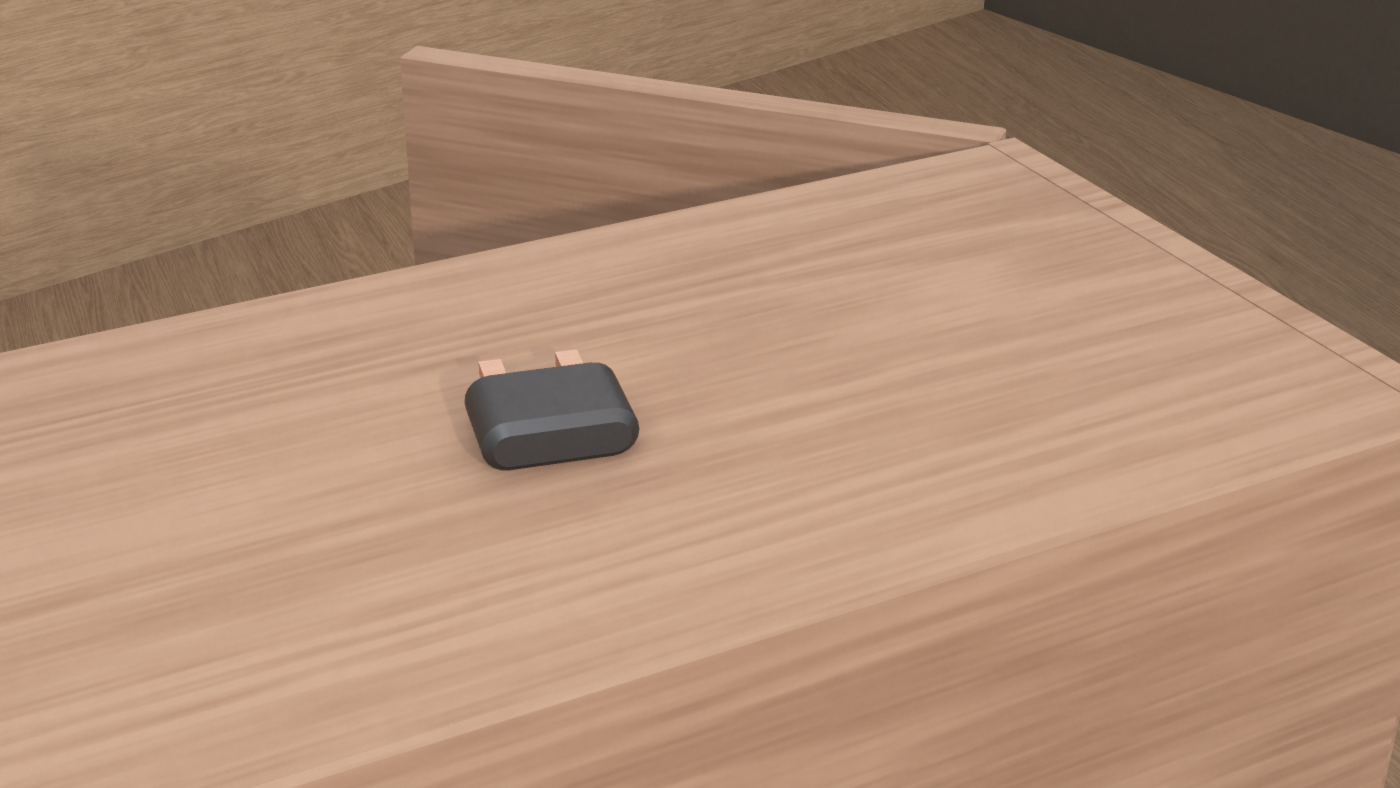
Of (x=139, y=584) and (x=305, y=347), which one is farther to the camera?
(x=305, y=347)

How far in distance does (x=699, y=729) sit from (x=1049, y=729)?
4.43 inches

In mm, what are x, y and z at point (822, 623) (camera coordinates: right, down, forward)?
(29, 54, 469)

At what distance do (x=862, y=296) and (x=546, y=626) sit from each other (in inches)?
7.58

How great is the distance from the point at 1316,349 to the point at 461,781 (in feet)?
0.97

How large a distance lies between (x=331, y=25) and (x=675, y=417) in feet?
10.71

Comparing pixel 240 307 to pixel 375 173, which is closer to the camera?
pixel 240 307

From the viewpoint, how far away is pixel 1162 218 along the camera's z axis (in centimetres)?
378.2

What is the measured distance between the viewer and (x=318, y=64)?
3684 mm

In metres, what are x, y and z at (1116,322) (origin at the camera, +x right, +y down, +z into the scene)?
(0.126, -0.022, 0.601)

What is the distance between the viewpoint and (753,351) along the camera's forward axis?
584mm

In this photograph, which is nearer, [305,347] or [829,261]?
[305,347]

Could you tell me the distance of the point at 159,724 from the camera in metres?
0.43

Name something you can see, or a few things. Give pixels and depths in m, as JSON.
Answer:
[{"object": "plug", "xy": [549, 413], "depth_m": 0.522}]

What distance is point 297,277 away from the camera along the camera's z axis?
3541mm

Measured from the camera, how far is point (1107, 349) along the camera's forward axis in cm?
58.6

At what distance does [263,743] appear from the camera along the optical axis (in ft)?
1.41

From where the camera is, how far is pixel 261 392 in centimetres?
56.1
